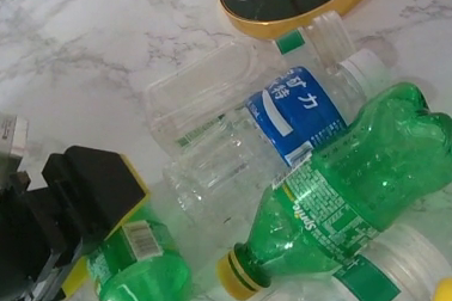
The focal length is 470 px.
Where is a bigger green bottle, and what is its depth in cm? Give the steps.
Position in the image: (352, 182)
Edges: (222, 284), (445, 114)
Size in the image = sqrt((445 - 222)^2 + (284 - 114)^2) = 280 px
Real size ≈ 16.0 cm
Distance = focal length * real size / size in the image = 470 * 16.0 / 280 = 26.9 cm
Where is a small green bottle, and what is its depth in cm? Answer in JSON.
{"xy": [139, 277], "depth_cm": 28.4}
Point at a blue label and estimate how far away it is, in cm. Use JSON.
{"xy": [292, 110], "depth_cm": 29.1}
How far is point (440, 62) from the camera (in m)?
0.330
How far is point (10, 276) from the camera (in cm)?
25.3
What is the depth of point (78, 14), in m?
0.621
